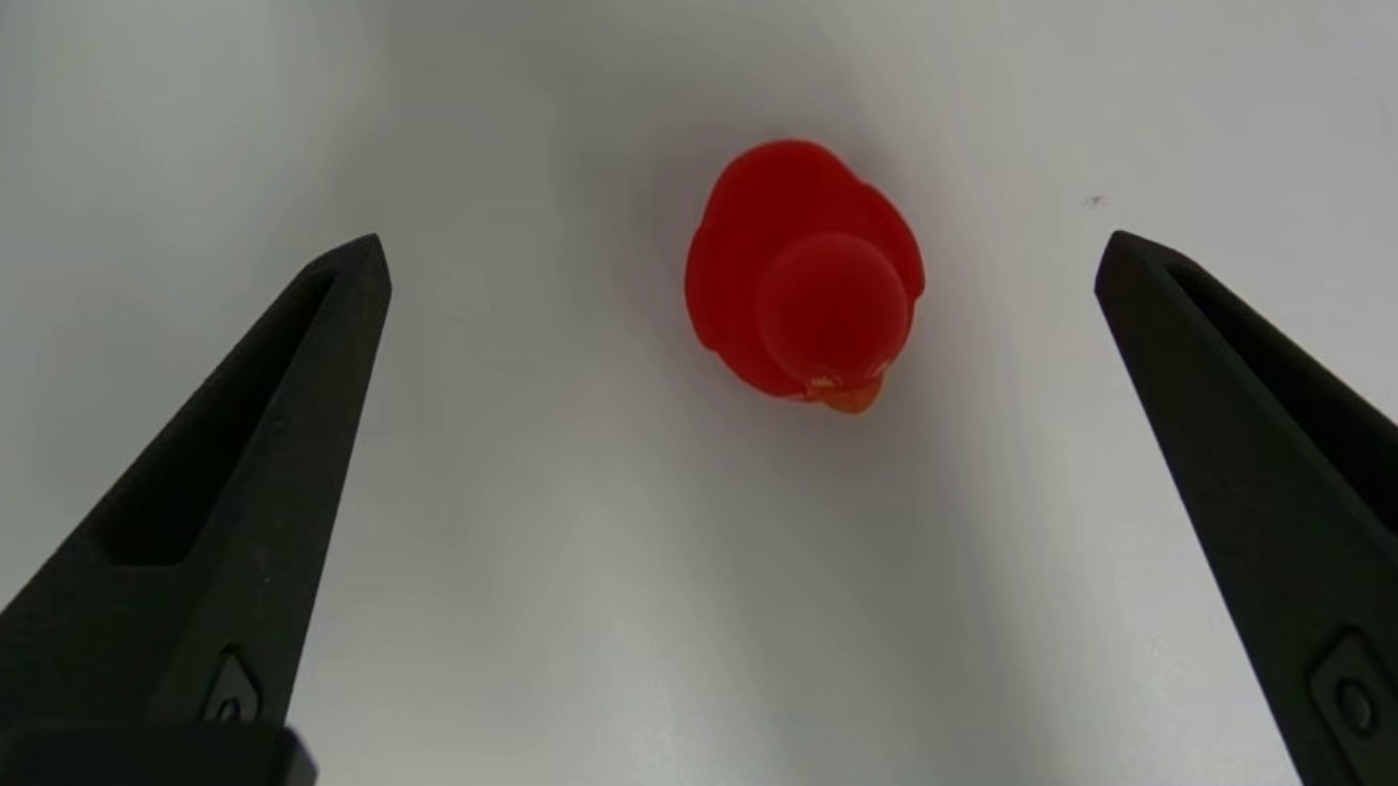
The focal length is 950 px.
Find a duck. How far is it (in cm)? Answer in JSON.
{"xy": [807, 273], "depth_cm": 16.9}
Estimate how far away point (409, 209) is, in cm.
20.5
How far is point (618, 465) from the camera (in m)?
0.198
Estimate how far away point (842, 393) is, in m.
0.170
